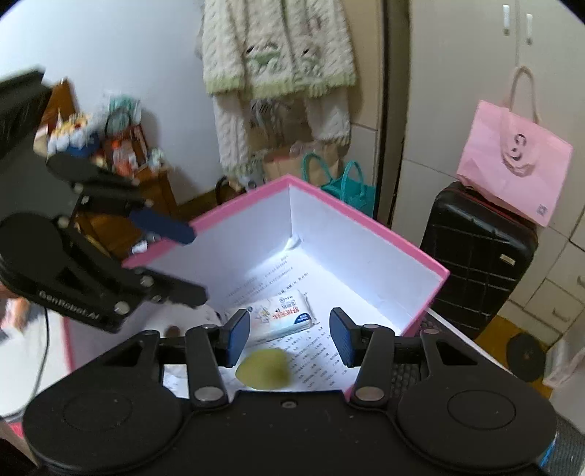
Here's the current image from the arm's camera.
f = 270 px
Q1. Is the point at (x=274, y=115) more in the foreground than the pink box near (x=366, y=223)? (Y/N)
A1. N

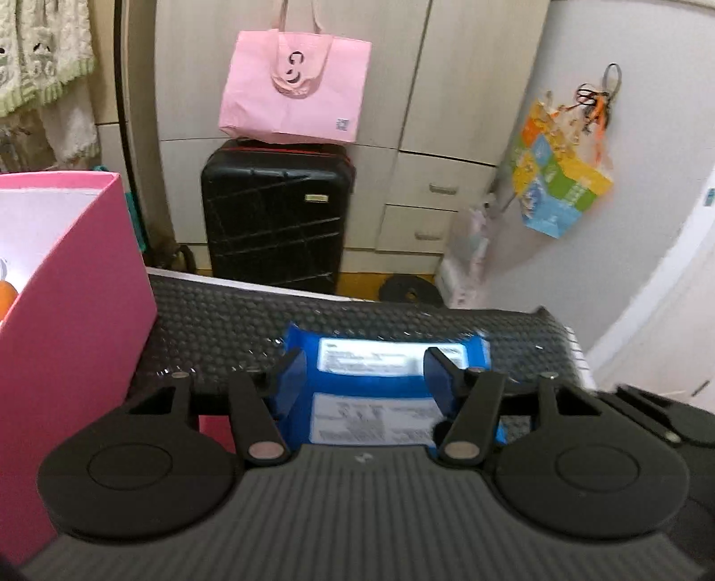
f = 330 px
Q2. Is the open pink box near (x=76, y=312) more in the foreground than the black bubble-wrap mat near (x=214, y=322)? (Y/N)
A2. Y

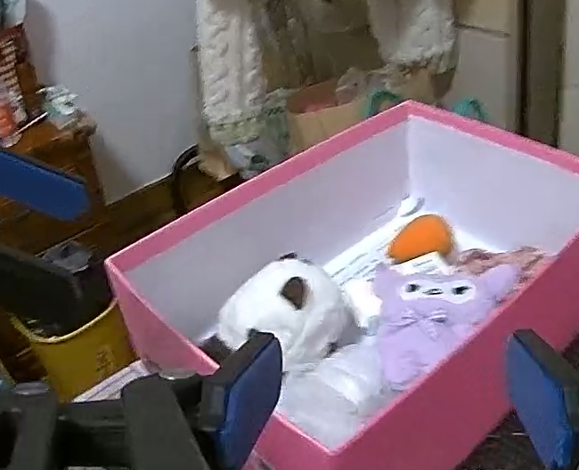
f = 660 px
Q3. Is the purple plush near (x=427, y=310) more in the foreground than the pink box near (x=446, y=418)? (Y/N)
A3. N

